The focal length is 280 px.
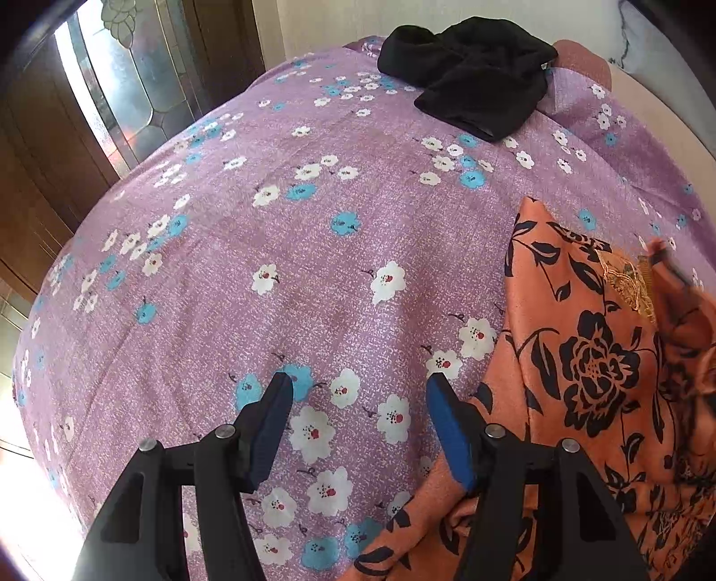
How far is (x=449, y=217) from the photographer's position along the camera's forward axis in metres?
0.18

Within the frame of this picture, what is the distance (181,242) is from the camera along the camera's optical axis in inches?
7.22

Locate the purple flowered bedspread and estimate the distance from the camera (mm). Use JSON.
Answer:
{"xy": [269, 224], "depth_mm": 187}

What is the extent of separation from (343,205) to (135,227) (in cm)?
21.2

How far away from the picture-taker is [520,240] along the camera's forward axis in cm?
14.5

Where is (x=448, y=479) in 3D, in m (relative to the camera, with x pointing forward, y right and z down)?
(0.089, 0.036, 0.069)

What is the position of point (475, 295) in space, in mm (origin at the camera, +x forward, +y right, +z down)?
(155, 72, -7)

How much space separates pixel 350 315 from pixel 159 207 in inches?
9.04

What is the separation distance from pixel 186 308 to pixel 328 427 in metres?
0.12

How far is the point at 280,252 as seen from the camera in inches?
6.81

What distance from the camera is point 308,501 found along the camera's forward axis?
102 mm

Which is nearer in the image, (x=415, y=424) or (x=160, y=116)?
(x=415, y=424)

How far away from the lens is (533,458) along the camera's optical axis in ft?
0.20

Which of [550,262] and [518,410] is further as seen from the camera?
[550,262]

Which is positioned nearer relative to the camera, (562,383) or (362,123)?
(562,383)

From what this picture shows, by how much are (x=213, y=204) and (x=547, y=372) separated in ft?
0.88

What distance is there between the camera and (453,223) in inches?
7.18

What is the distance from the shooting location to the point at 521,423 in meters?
0.10
